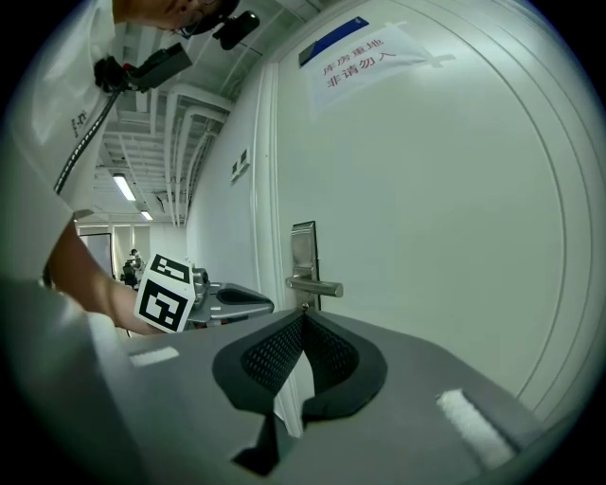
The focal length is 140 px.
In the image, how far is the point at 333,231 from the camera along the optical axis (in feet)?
0.893

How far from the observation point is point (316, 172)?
0.295 m

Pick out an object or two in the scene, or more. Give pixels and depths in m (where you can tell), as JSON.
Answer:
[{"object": "corridor", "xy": [123, 236]}, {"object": "lever", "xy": [314, 286], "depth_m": 0.232}, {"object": "paper notice", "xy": [365, 53]}]

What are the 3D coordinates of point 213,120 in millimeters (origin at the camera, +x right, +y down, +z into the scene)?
(-803, -1064, 911)

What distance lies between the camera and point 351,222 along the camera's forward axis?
0.245 metres

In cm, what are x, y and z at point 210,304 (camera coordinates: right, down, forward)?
(-13.2, 9.0, 17.0)

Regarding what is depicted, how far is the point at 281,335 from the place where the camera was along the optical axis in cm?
7.7

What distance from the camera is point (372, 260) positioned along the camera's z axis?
0.220m

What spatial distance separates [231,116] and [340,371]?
4.572 feet

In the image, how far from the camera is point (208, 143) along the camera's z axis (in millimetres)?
1280

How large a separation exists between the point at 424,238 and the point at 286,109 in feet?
1.699

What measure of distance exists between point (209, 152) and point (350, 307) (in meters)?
1.878

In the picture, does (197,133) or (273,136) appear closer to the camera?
(273,136)

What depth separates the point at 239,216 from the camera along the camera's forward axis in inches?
23.10

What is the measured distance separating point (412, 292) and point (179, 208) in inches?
156.43

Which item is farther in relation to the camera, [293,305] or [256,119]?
[256,119]

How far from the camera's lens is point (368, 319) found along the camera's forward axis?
0.224m

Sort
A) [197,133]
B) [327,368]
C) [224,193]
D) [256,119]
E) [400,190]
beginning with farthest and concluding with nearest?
[197,133], [224,193], [256,119], [400,190], [327,368]
